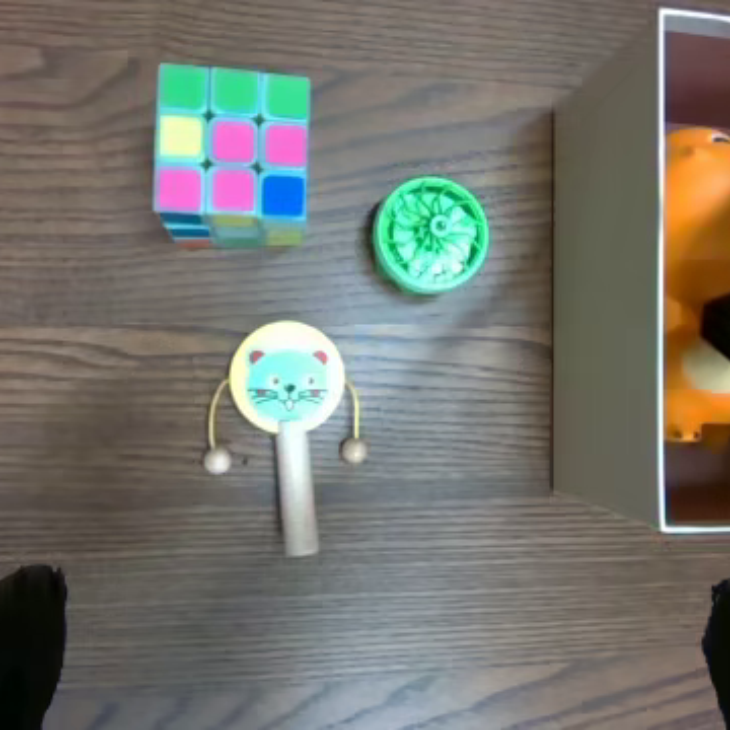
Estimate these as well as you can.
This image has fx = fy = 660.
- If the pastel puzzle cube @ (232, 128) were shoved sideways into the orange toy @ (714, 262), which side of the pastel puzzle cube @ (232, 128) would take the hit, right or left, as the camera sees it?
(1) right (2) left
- (1)
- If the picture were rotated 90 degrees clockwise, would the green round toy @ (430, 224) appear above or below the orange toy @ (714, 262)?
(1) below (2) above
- (2)
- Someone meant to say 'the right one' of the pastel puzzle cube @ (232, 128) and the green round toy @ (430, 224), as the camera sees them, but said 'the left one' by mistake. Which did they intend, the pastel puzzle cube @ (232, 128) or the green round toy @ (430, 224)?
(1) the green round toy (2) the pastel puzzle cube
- (1)
